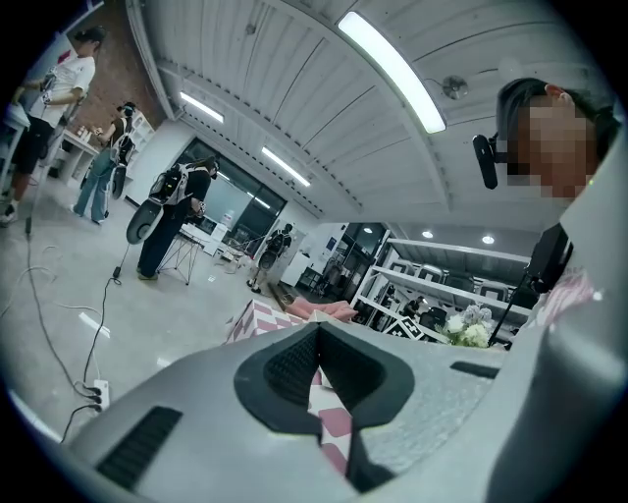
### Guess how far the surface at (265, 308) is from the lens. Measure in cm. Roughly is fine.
About 60cm from the camera.

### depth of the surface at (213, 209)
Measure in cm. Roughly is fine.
About 382cm from the camera.

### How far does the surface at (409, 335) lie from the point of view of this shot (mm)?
I'd say 269mm.

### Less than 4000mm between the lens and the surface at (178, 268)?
yep

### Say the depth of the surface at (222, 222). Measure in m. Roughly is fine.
It's 3.62m away.

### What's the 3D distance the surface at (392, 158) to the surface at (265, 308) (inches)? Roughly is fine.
Around 96in, point to point.

